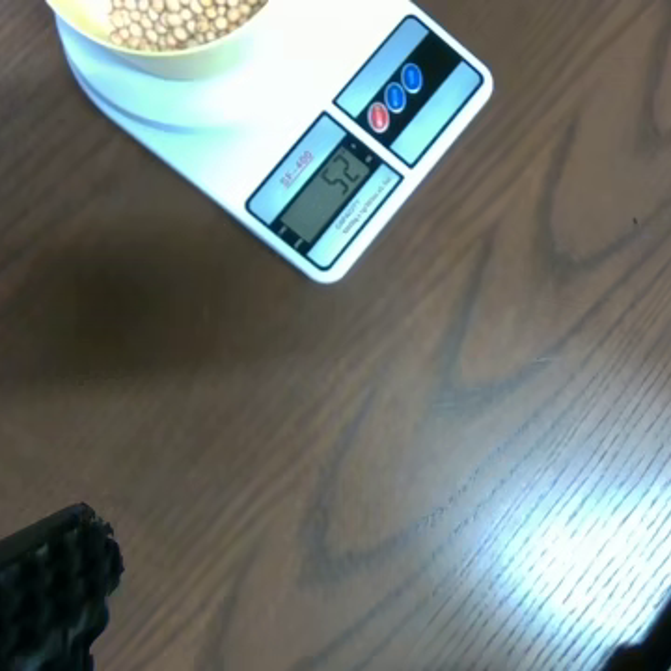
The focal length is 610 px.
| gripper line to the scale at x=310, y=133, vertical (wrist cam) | 2.8 cm up. |
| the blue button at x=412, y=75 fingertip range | 29.3 cm. |
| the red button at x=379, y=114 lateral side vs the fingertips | Left. |
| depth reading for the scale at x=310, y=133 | 32.1 cm. |
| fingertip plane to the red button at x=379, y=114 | 27.5 cm. |
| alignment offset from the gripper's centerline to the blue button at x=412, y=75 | 0.3 cm to the right; 5.5 cm up. |
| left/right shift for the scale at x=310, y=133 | 5.1 cm to the left. |
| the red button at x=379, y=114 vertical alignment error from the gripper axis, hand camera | 3.6 cm up. |
